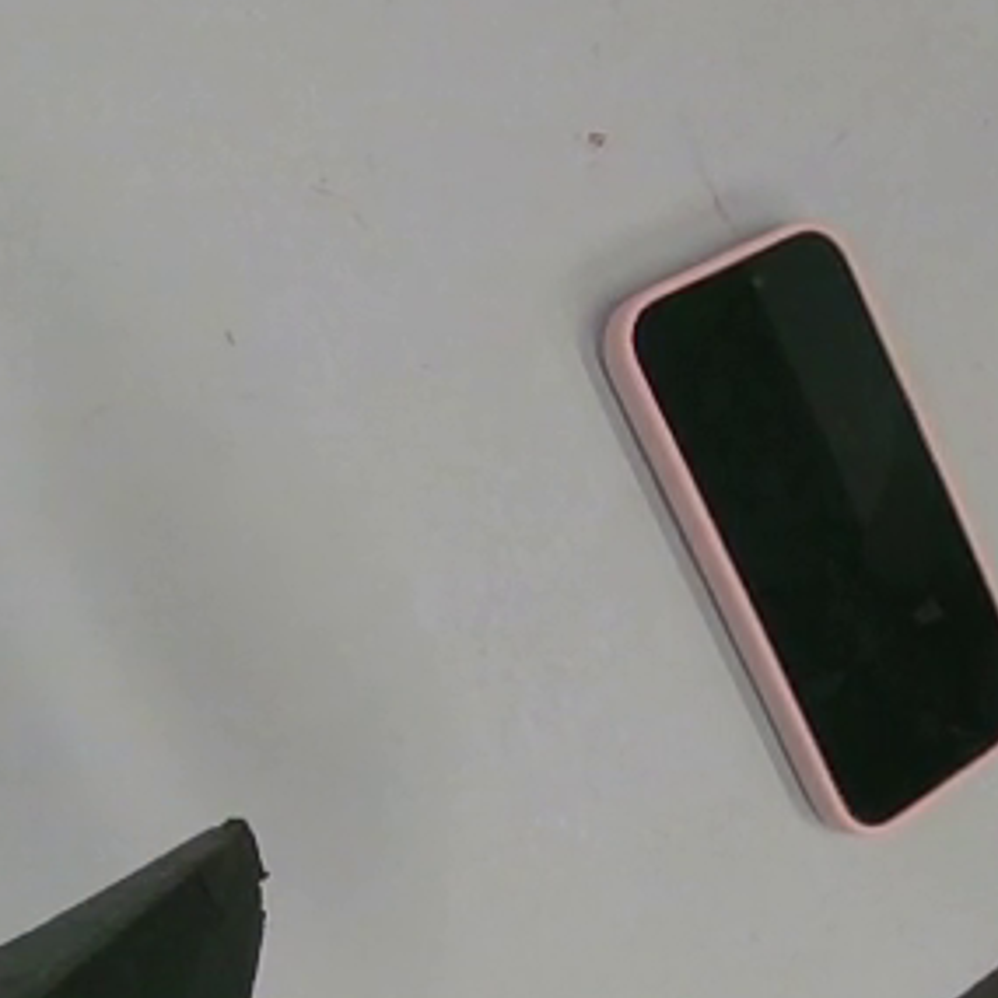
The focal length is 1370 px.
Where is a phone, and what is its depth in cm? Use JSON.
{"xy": [751, 369], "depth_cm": 34.1}
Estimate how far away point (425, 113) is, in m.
0.315
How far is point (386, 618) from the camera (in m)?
0.310
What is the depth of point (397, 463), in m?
0.312
